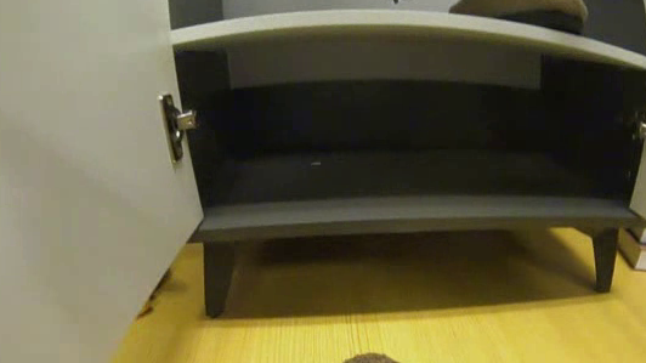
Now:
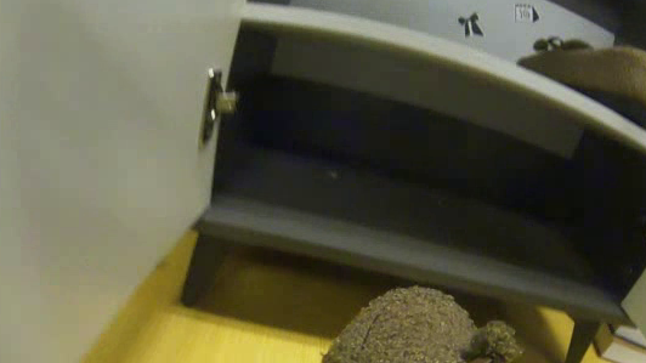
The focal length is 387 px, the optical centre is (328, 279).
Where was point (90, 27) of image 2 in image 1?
[35, 78]
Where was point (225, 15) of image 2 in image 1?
[156, 45]
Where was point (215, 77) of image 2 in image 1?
[167, 100]
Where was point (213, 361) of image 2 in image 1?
[248, 360]
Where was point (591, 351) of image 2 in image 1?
[621, 263]
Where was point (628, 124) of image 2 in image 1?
[565, 35]
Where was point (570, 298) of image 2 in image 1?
[577, 212]
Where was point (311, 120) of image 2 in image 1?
[280, 120]
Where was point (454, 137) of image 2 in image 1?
[419, 100]
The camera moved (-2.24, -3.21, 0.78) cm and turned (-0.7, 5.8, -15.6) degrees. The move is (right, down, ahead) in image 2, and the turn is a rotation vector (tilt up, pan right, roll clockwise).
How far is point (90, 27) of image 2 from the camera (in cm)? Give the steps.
Match in image 1: (35, 78)
Lens distortion: too large to triangulate
Depth ≈ 9.1 cm
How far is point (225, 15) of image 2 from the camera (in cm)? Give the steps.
Match in image 1: (156, 45)
Lens distortion: too large to triangulate
Depth ≈ 19.4 cm
